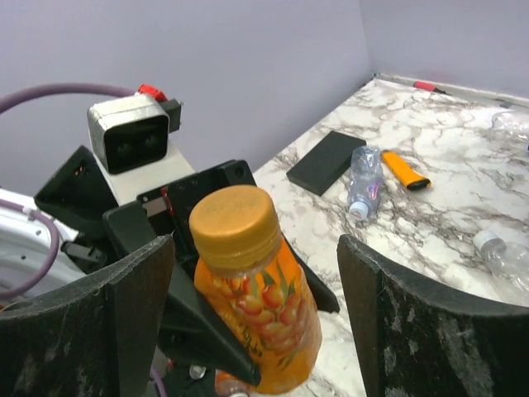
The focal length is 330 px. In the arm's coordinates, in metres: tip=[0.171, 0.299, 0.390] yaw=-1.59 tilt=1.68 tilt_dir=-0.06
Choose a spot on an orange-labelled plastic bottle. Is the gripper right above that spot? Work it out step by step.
Orange-labelled plastic bottle: at (249, 275)
Going straight down, the gripper lands at: (254, 243)
Error right in the picture ≈ -0.003 m
Error up in the picture ≈ -0.014 m
Picture right, in the arm's axes = (cos(yaw), sin(yaw)) = (cos(-1.59), sin(-1.59)) = (-0.019, -1.000)
Picture up, in the arm's axes = (-sin(yaw), cos(yaw)) = (1.000, -0.019)
Move = error right × picture right + error up × picture up = -0.003 × (-0.019, -1.000) + (-0.014) × (1.000, -0.019) = (-0.014, 0.003) m
New position = tip + move = (0.171, 0.299) + (-0.014, 0.003) = (0.157, 0.302) m
Length of the move = √((-0.014)² + 0.003²) = 0.014 m
Lined up (within 0.02 m)? 0.014 < 0.02, so yes
